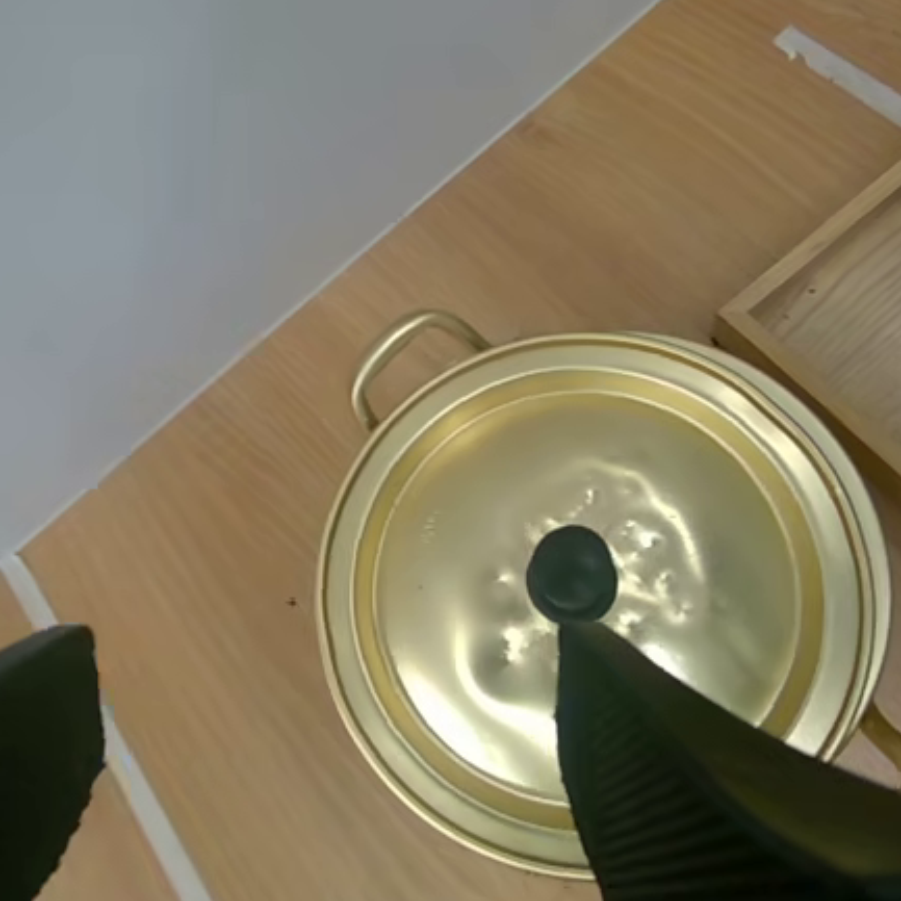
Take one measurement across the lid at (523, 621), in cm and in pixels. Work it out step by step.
True size ≈ 18.0 cm
Edges: (341, 713), (849, 458)
Size in pixels = √((849 - 341)² + (713 - 458)²) = 568 px
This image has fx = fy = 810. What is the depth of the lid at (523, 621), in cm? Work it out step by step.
Distance = focal length · true size / size in pixels = 810 · 18.0 / 568 = 25.7 cm
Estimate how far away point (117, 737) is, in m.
0.365
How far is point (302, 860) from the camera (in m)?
0.327
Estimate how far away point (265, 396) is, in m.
0.397
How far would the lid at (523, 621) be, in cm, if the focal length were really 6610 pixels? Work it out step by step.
Distance = focal length · true size / size in pixels = 6610 · 18.0 / 568 = 209.5 cm
